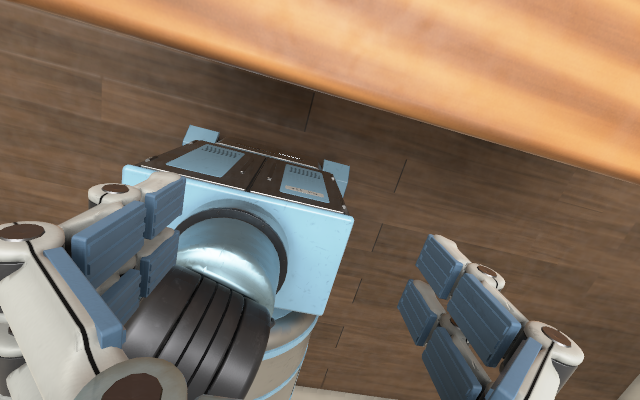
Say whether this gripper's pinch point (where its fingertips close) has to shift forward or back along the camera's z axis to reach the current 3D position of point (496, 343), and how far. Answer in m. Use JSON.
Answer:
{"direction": "back", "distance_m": 0.054}

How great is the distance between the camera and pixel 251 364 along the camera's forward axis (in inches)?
11.17

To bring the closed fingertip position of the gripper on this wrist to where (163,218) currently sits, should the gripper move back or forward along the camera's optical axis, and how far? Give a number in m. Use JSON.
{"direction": "back", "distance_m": 0.030}

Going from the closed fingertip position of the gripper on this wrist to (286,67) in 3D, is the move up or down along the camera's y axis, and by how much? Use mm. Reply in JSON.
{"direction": "up", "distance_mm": 152}

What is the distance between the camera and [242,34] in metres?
0.26

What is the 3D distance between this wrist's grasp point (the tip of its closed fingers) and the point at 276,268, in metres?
0.31

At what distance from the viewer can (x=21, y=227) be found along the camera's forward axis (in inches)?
2.69

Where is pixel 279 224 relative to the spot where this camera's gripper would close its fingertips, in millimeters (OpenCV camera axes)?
(-62, 18, 353)

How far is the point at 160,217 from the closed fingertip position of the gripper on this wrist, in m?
0.07

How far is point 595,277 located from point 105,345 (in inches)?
74.99

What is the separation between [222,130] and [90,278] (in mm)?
1032

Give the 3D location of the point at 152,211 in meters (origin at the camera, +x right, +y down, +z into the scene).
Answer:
(-0.062, 0.004, 0.107)

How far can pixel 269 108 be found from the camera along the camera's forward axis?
101.5cm

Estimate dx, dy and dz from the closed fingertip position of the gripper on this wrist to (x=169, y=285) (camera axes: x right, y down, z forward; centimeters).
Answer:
(-14.1, 6.1, 13.9)

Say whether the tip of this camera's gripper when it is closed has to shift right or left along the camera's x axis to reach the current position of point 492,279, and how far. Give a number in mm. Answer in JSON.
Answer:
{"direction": "right", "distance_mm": 77}

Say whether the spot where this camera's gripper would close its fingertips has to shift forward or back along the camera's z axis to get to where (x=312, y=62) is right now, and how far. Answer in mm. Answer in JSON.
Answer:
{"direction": "forward", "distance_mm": 127}

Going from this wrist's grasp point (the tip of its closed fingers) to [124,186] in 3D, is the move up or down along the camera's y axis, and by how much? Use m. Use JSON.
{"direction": "up", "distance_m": 0.029}

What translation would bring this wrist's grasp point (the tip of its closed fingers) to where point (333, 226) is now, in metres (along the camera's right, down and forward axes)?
(0.033, 0.023, 0.371)

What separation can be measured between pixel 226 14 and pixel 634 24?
1.278ft

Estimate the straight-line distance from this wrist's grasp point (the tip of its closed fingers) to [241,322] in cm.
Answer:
20.2
